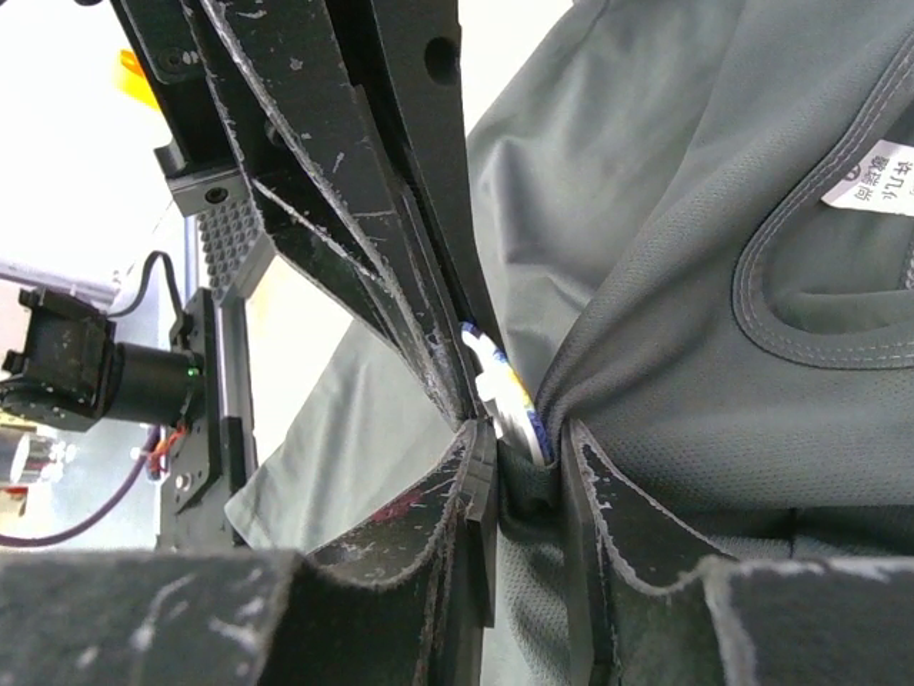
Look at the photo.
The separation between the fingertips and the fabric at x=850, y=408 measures 74 millimeters.
